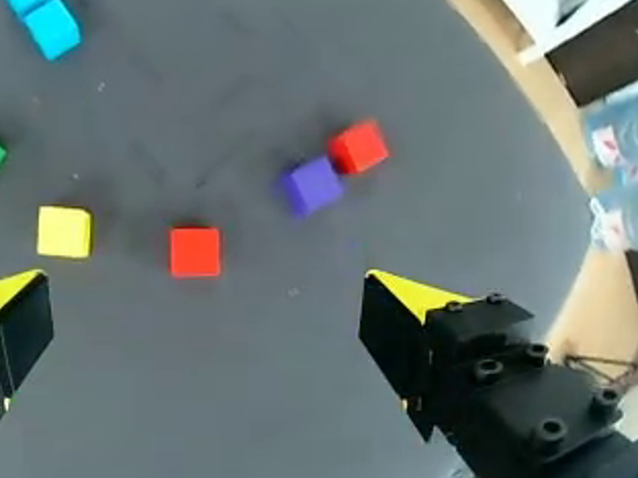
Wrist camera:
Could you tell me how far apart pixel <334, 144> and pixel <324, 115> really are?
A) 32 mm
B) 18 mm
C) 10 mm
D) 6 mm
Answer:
A
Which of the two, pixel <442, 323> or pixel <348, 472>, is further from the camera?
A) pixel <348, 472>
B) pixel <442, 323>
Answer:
A
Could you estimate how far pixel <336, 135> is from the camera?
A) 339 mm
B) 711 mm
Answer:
A
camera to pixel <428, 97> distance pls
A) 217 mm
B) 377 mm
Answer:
B
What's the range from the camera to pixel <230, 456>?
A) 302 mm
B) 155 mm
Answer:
A
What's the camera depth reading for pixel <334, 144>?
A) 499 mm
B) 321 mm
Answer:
B
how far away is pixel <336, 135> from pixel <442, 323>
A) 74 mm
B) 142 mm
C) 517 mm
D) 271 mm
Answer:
D
